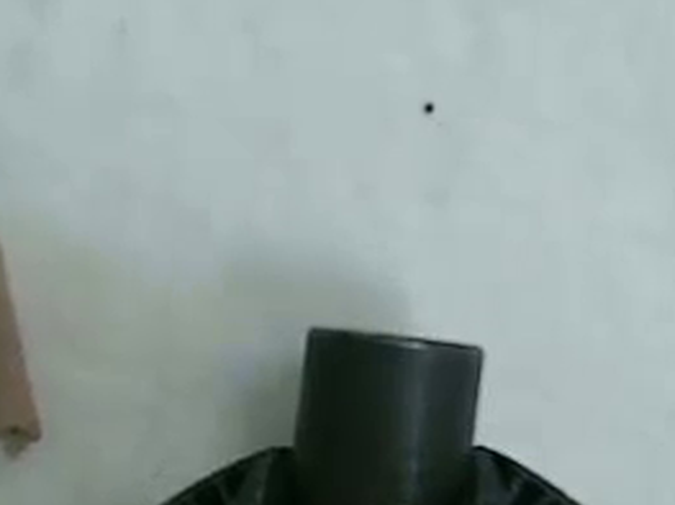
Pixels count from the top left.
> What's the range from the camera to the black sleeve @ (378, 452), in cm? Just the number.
11.3
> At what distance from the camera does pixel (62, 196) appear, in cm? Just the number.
12.4
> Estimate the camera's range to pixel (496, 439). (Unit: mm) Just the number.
128
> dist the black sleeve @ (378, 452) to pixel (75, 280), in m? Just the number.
0.038
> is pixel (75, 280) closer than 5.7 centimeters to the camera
no
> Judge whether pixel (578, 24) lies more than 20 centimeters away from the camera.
no
